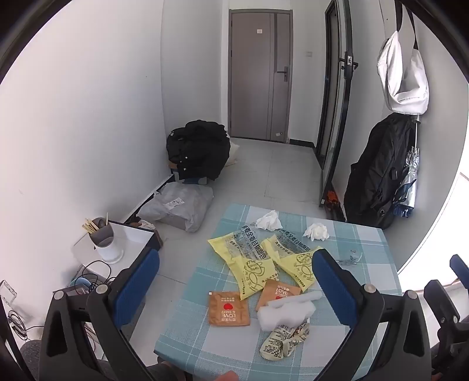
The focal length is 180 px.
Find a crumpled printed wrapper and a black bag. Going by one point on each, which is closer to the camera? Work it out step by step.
Crumpled printed wrapper: pixel (281, 340), depth ≈ 19.4 cm
Black bag: pixel (199, 149), depth ≈ 106.2 cm
Compare the depths: 19.4 < 106.2
Closer: crumpled printed wrapper
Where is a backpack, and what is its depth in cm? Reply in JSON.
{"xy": [378, 173], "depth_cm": 43.0}
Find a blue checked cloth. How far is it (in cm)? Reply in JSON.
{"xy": [190, 331], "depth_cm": 21.2}
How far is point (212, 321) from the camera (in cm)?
22.5
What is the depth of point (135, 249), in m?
0.695
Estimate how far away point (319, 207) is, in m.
1.171
